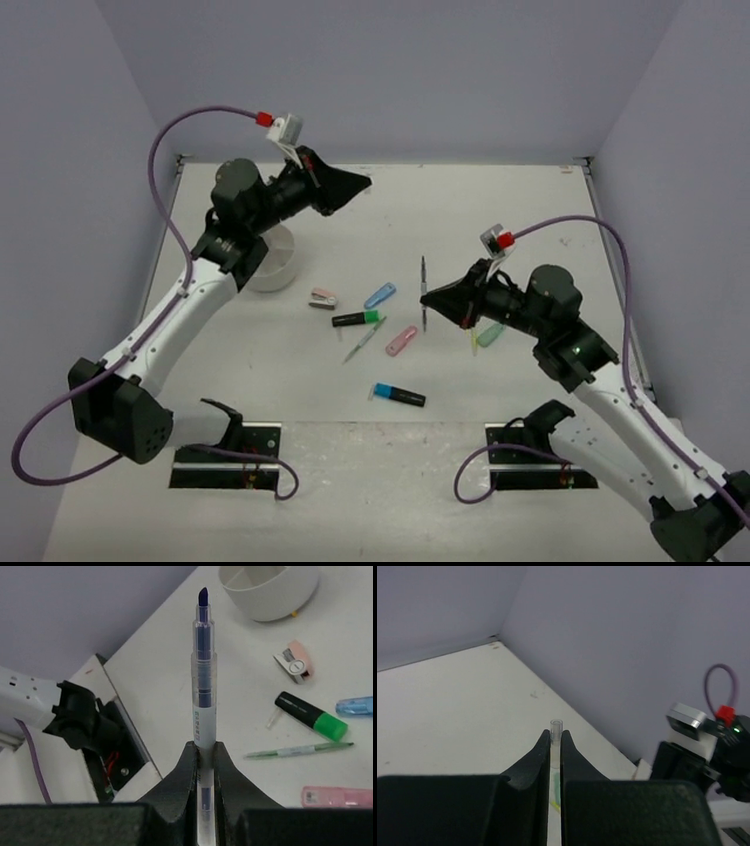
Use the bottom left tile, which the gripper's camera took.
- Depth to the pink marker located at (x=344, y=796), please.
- 33.1 centimetres
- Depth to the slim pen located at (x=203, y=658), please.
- 11.1 centimetres
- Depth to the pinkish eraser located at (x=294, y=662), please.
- 42.7 centimetres
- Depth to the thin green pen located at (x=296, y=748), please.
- 39.5 centimetres
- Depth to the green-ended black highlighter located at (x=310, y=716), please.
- 38.9 centimetres
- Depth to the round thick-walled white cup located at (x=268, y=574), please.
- 46.6 centimetres
